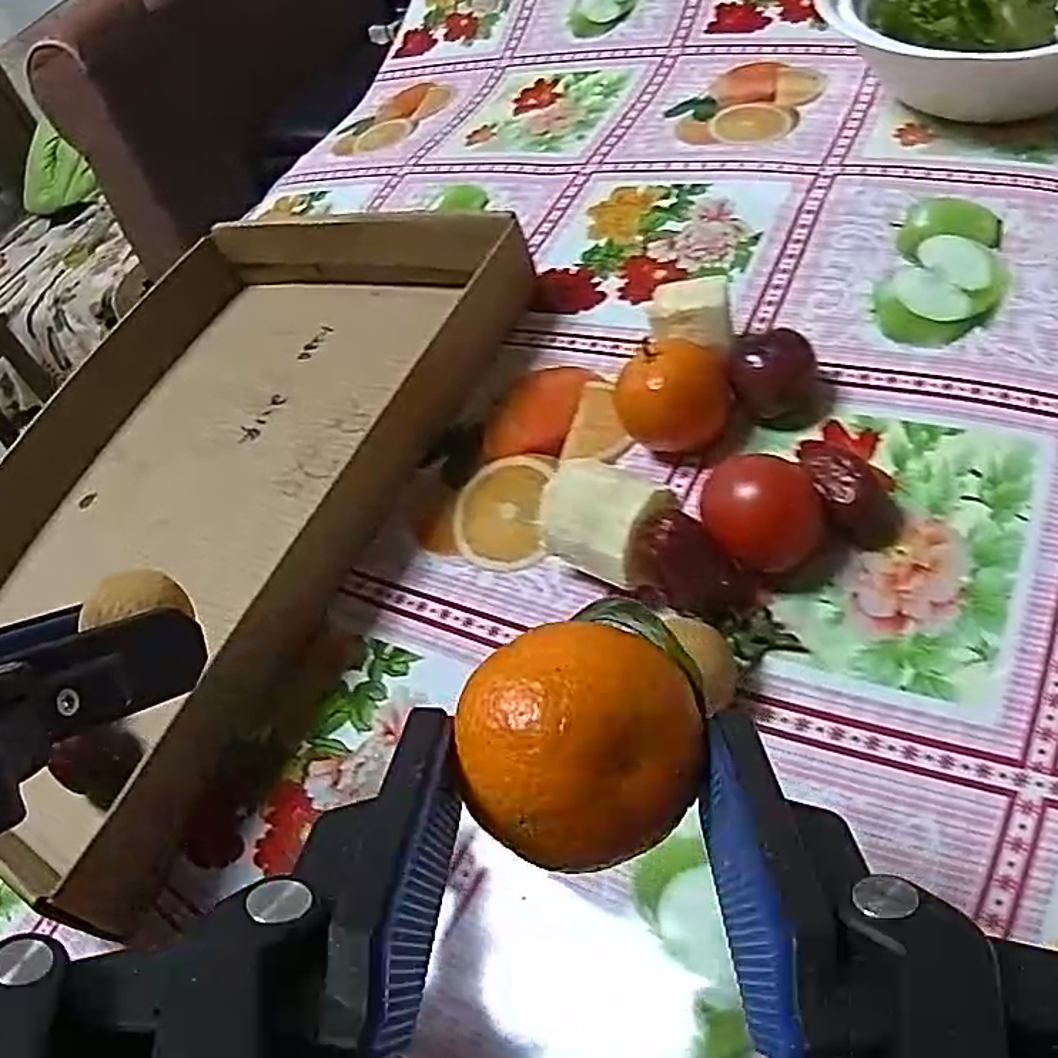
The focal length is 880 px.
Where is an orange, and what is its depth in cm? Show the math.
Pixel: (578, 726)
Endpoints: (455, 746), (703, 746)
Apparent size = 703 - 455 = 248 px
Actual size: about 3.2 cm
Depth = focal length * actual size / apparent size = 880 * 3.2 / 248 = 11.4 cm
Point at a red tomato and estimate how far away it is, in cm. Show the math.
Pixel: (760, 508)
Endpoints: (728, 458), (798, 564)
Apparent size = sqrt((798 - 728)^2 + (564 - 458)^2) = 127 px
Actual size: about 3.4 cm
Depth = focal length * actual size / apparent size = 880 * 3.4 / 127 = 23.6 cm
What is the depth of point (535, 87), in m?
0.50
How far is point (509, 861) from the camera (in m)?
0.21
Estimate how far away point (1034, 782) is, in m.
0.18
